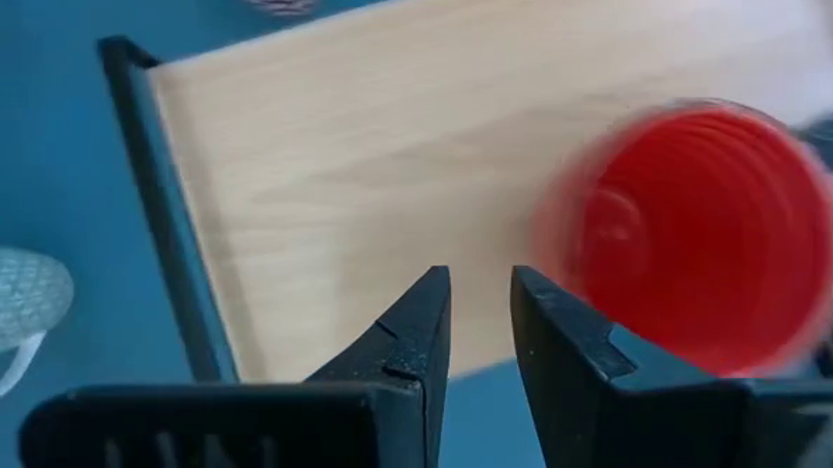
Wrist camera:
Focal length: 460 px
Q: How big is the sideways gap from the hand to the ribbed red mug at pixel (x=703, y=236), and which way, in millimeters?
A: right: 108
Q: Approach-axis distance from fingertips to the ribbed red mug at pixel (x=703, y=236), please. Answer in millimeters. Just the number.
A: 100
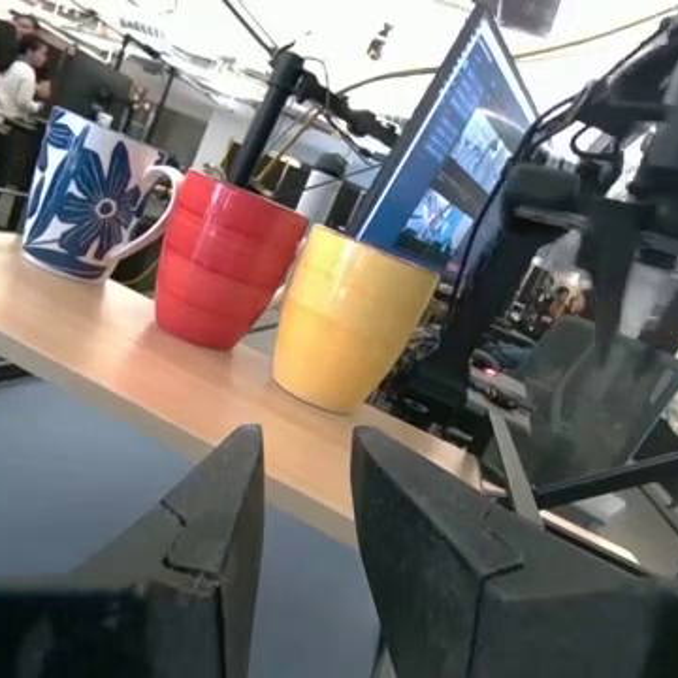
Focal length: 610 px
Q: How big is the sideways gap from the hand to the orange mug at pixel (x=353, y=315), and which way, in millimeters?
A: right: 47
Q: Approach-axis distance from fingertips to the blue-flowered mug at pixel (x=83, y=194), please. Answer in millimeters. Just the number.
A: 335
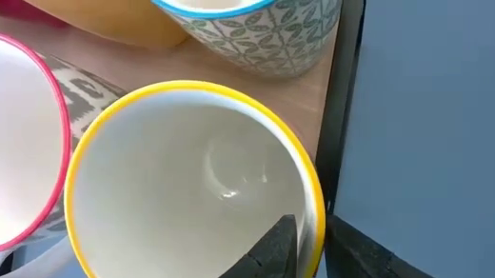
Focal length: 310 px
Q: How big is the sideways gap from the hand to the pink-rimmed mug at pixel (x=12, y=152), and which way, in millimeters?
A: left: 132
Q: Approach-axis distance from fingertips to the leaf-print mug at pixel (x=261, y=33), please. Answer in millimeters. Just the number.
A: 36
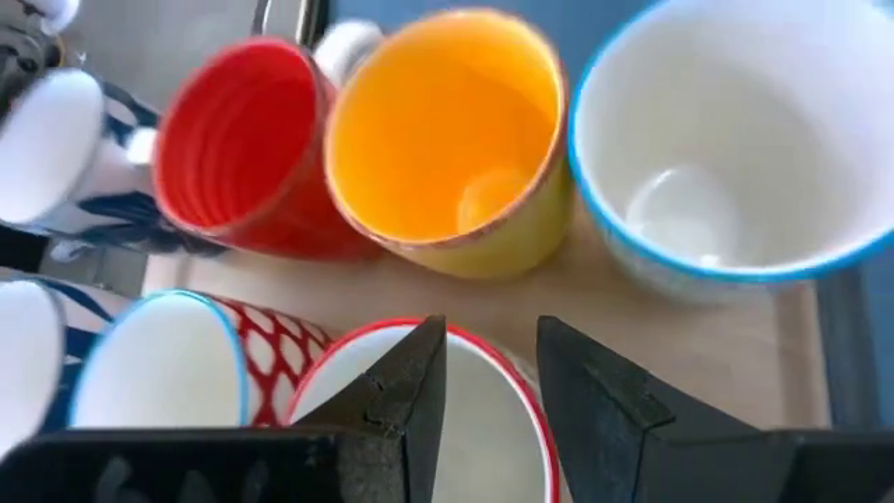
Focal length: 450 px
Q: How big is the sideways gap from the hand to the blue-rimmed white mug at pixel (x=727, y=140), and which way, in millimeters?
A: right: 94
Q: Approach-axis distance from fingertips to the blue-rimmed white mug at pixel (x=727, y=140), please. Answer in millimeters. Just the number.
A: 78
